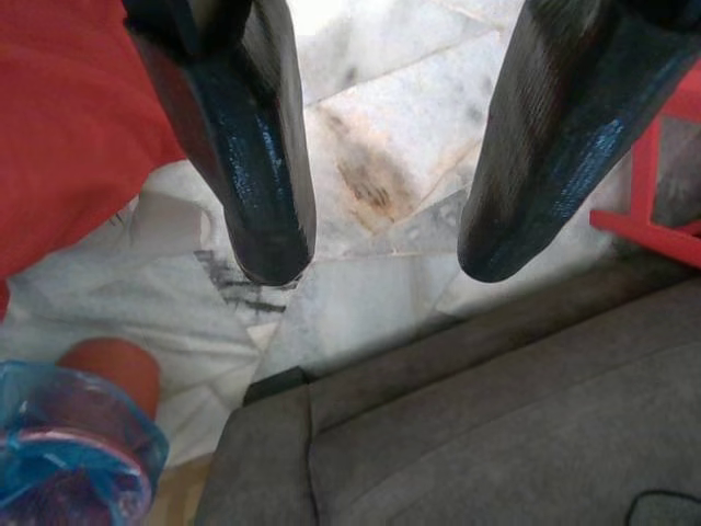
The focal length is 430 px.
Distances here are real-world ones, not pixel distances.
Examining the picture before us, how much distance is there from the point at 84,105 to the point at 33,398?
0.438 metres

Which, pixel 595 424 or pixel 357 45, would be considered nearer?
pixel 595 424

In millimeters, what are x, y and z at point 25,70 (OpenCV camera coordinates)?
(-306, -184, 403)

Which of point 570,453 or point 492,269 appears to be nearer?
point 492,269

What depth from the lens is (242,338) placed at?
89.4cm

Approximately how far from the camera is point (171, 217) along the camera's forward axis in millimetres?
734

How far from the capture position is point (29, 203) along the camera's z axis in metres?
0.392

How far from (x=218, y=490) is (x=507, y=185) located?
79.3cm

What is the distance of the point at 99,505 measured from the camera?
2.418 feet

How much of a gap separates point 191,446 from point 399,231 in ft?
2.311

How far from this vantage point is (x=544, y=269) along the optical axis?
931 millimetres

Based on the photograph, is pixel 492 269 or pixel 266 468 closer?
pixel 492 269

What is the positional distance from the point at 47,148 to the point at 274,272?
1.472 feet

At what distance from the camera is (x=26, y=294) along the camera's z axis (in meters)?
0.796

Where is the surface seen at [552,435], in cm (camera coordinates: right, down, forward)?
(27.2, 23.0, 58.6)

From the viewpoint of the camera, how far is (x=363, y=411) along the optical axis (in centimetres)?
75.2

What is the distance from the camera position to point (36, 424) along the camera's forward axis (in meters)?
0.605
